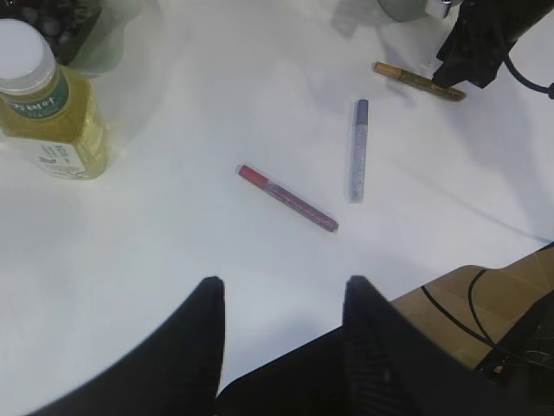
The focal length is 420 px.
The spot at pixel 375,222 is 0 mm above the table.
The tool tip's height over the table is 341 mm.
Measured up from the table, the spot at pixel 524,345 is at 15 mm.
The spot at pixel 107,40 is 41 mm above the table.
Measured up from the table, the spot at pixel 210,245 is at 0 mm.
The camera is 461 mm above the table.
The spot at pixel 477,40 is 132 mm above the table.
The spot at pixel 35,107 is 167 mm above the table.
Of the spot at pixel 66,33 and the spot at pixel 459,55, the spot at pixel 66,33 is lower.
